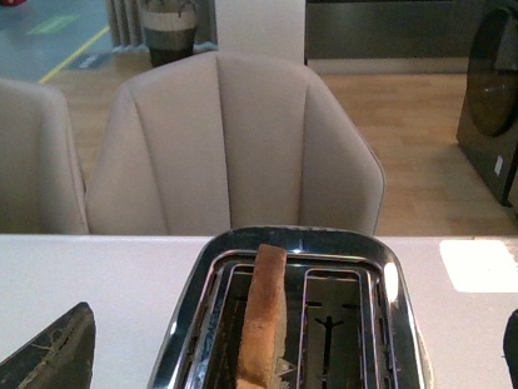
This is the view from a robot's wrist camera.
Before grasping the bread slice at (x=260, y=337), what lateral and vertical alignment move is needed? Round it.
0 inches to the left, 5 inches down
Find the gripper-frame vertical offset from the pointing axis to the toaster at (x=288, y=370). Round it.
6 inches down
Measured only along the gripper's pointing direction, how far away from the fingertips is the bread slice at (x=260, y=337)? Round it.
5 inches
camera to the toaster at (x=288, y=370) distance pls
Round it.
11 inches
